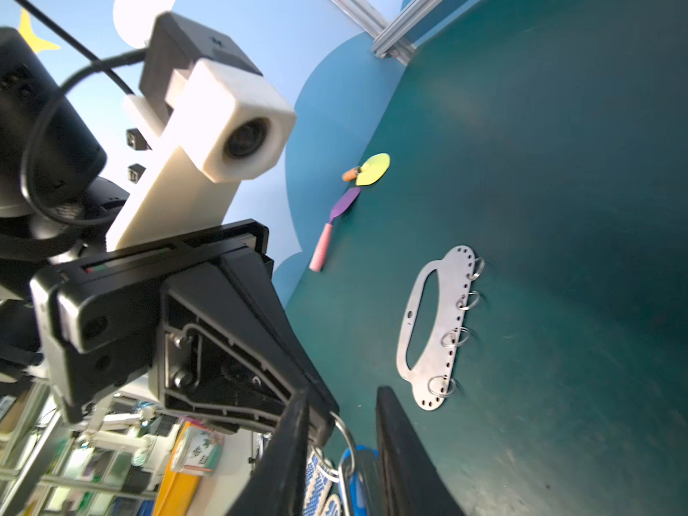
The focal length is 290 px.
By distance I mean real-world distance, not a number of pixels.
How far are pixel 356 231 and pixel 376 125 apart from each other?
324mm

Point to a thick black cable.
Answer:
(115, 59)

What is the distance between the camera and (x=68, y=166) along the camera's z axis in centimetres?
13.3

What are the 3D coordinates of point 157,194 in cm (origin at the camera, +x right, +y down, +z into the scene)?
(-6.9, -2.2, 10.5)

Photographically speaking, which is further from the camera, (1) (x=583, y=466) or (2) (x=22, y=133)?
(1) (x=583, y=466)

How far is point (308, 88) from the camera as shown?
0.69 metres

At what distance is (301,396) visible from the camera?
8.9 centimetres

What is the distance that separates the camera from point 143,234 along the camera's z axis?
11.3 centimetres

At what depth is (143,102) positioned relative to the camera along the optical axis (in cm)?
11.4

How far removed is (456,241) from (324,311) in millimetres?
294

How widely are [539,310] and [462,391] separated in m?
0.09

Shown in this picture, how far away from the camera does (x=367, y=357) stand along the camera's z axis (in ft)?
1.24

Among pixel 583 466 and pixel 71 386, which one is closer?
pixel 71 386

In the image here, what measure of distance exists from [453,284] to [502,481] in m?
0.15

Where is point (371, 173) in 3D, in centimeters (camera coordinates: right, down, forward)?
(5.8, -16.8, 59.6)

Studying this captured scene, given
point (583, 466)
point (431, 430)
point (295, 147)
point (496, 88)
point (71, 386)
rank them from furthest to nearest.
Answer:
point (295, 147) > point (496, 88) > point (431, 430) > point (583, 466) > point (71, 386)

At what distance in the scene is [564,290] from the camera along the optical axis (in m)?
0.21

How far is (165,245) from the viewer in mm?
119
